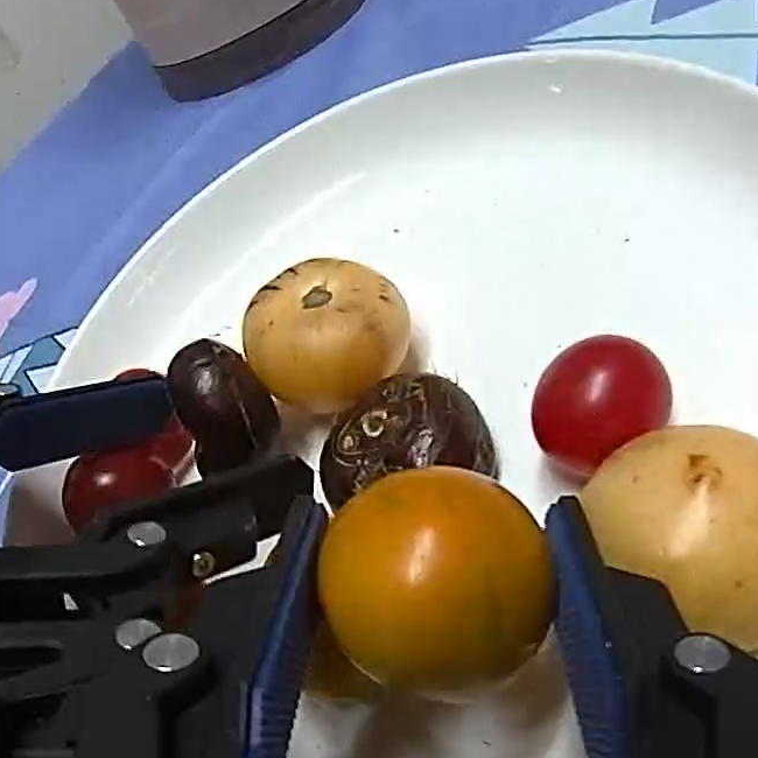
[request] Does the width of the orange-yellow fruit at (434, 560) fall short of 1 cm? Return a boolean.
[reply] False
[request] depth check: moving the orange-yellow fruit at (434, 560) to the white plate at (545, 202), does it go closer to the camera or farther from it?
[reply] Farther
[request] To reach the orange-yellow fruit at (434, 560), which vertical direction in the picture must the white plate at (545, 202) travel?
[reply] Down
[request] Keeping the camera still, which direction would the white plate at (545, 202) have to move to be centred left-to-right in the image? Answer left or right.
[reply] Left
